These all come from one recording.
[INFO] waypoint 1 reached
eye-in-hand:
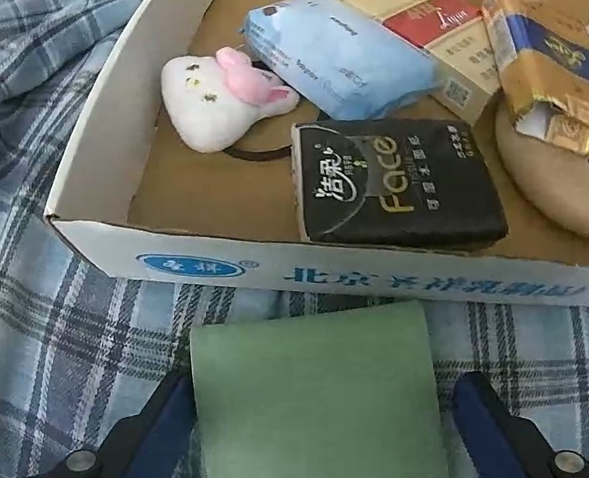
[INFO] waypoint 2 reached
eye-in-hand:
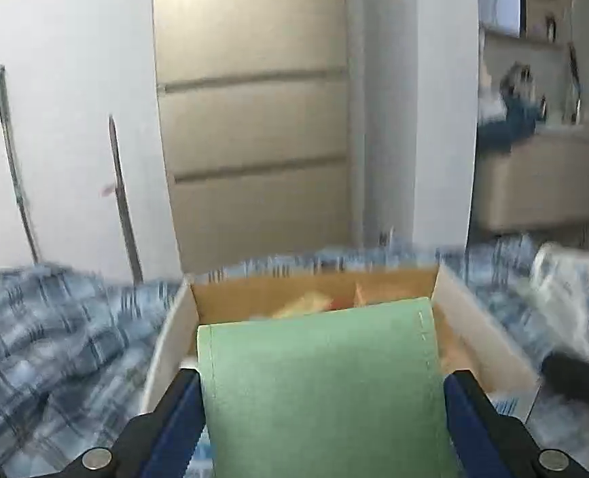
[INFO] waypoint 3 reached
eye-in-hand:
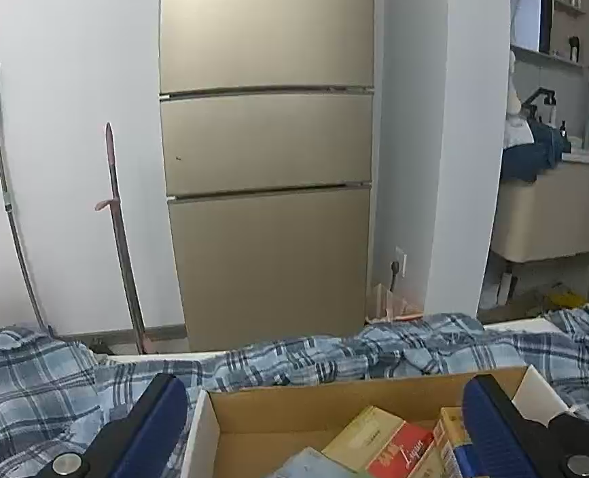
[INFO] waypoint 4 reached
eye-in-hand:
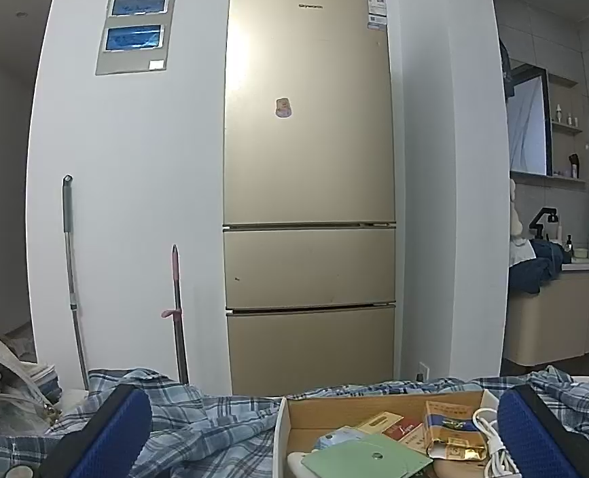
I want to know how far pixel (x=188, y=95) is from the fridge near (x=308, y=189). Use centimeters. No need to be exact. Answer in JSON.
{"estimate_cm": 81}
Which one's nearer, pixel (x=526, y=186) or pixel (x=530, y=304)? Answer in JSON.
{"estimate": "pixel (x=530, y=304)"}
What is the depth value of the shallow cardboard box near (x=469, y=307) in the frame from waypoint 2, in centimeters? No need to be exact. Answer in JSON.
{"estimate_cm": 32}
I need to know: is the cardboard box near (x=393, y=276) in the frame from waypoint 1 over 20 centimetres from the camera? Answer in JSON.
{"estimate": false}
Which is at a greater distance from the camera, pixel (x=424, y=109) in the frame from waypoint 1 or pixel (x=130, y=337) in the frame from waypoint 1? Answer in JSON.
{"estimate": "pixel (x=424, y=109) in the frame from waypoint 1"}
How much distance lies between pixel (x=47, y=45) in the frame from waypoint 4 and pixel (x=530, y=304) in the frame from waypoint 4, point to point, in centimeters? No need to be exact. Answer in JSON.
{"estimate_cm": 241}
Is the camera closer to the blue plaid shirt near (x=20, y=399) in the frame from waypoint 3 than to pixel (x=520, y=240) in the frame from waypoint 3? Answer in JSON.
{"estimate": true}
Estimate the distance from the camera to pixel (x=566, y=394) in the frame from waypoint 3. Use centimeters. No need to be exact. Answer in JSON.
{"estimate_cm": 27}
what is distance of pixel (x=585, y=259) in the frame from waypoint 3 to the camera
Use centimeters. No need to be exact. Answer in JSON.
{"estimate_cm": 187}
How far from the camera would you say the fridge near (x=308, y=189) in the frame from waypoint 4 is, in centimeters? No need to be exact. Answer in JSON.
{"estimate_cm": 123}
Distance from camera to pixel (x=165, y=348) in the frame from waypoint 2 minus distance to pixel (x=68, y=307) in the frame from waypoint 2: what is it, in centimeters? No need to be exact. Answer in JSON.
{"estimate_cm": -11}
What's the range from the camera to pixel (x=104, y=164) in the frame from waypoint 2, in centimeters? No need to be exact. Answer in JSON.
{"estimate_cm": 151}
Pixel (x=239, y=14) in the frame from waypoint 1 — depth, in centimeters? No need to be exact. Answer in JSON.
{"estimate_cm": 20}
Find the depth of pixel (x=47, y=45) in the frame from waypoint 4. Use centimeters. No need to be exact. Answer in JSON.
{"estimate_cm": 157}
